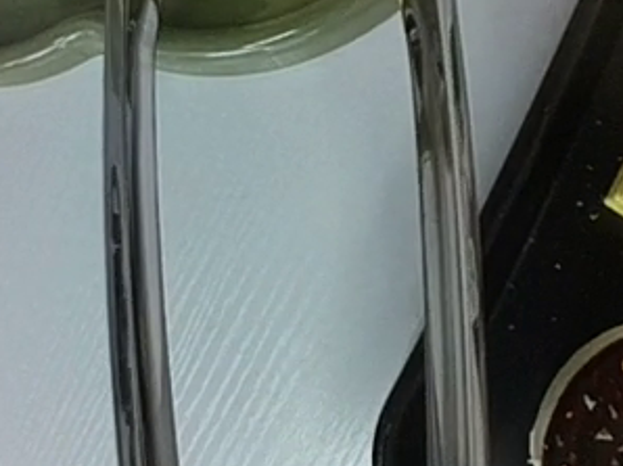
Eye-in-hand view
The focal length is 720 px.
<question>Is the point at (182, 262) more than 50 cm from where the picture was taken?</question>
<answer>no</answer>
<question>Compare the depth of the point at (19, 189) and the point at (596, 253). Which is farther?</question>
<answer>the point at (19, 189)</answer>
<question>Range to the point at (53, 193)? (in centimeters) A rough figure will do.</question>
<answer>24 cm</answer>
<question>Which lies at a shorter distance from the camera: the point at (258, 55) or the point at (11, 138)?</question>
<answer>the point at (258, 55)</answer>
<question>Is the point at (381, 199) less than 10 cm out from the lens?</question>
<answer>no</answer>
